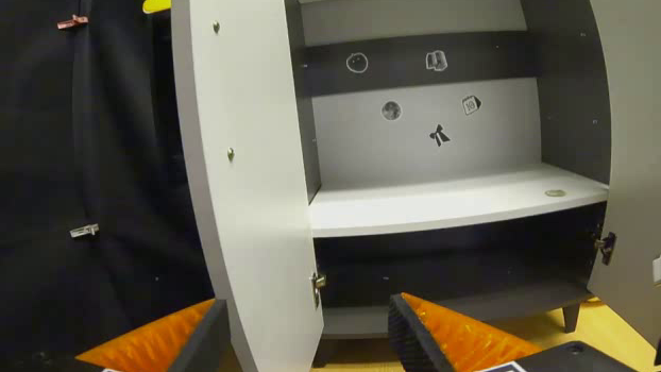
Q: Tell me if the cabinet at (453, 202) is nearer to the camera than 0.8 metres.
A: yes
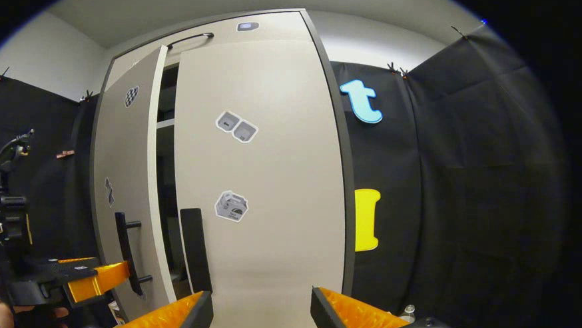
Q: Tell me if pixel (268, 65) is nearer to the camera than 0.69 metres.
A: yes
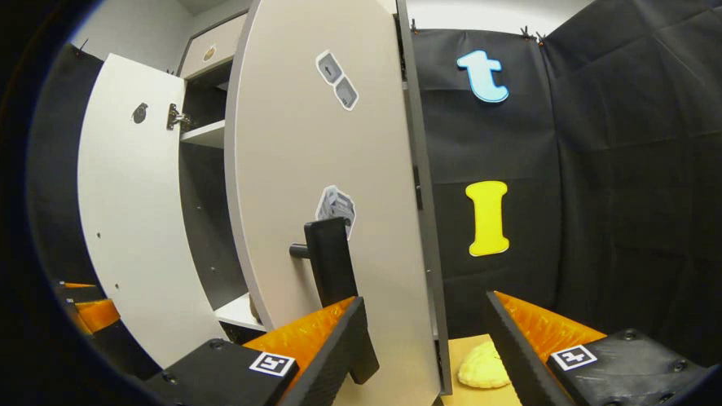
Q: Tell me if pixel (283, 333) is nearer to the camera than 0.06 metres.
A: no
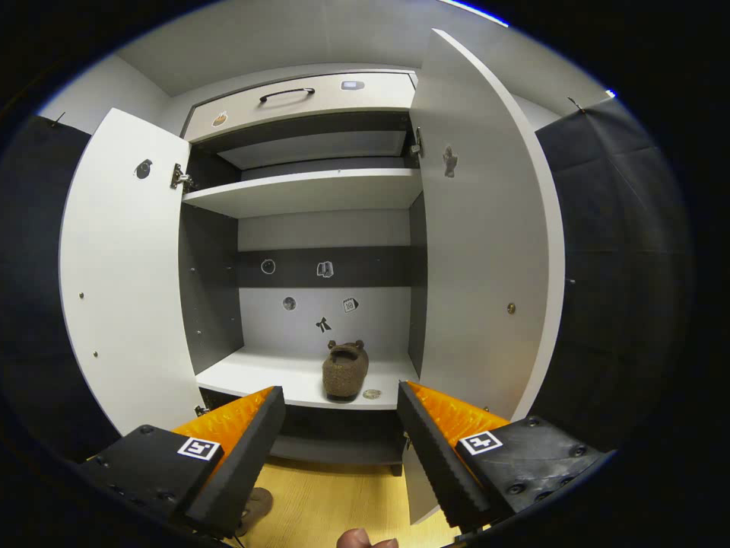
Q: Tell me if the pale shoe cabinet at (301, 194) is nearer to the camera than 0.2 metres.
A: no
